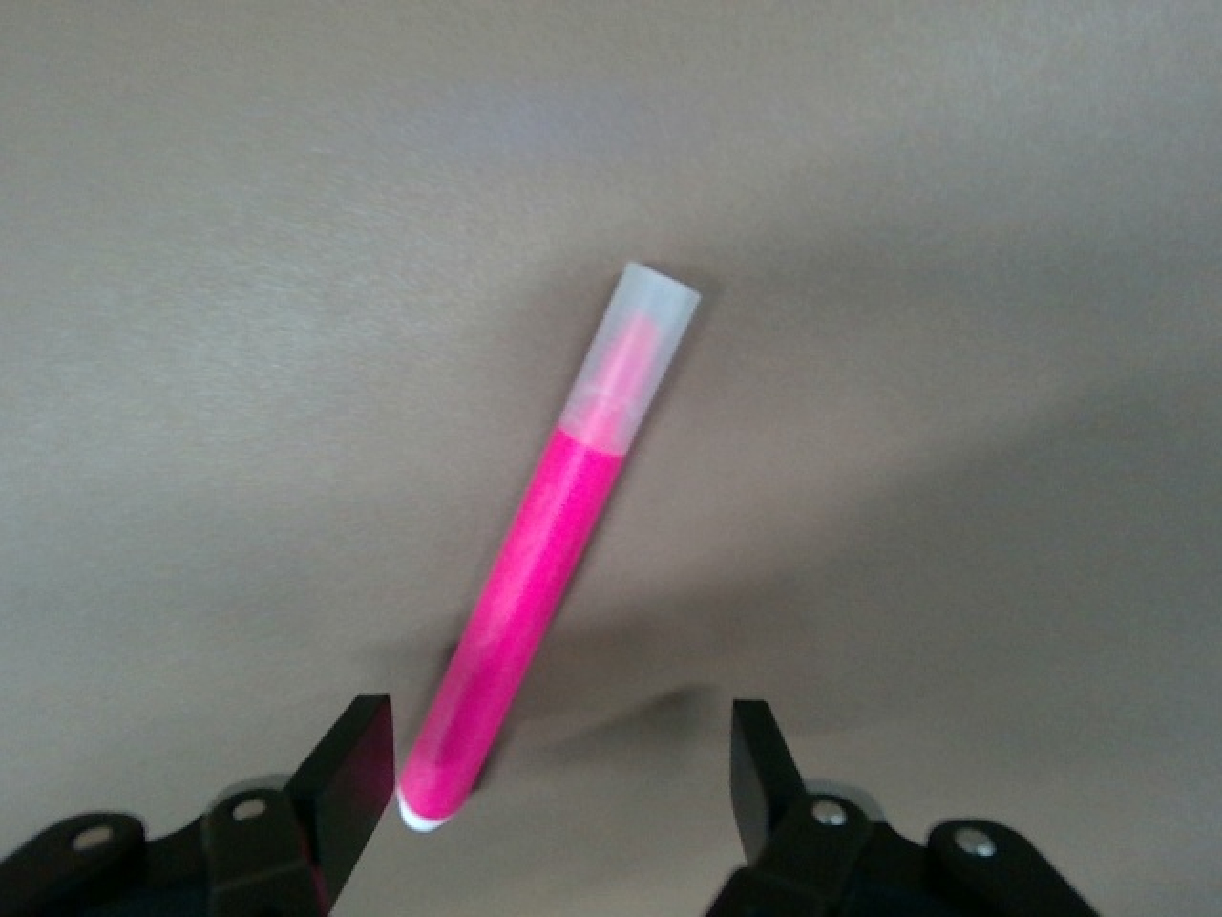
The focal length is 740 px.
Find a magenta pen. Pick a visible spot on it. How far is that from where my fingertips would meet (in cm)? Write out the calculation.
Where the fingertips would meet: pixel (567, 730), depth ≈ 16.4 cm
Magenta pen: pixel (652, 306), depth ≈ 14.4 cm
Ahead = object depth - fingertip depth = 14.4 - 16.4 = -2.0 cm
Right of the fingertips ≈ 1.8 cm
Down from the fingertips ≈ -9.0 cm
Straight-line distance = sqrt(ahead^2 + right^2 + down^2) = sqrt((-2.0)^2 + 1.8^2 + (-9.0)^2) = 9.4 cm
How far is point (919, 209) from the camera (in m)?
0.15
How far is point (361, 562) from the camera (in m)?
0.17
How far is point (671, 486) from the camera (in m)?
0.16
